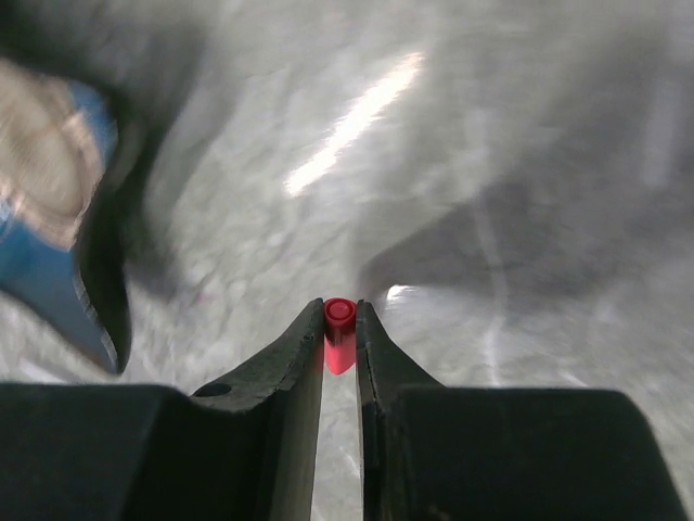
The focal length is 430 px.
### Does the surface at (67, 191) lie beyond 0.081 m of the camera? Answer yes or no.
Yes

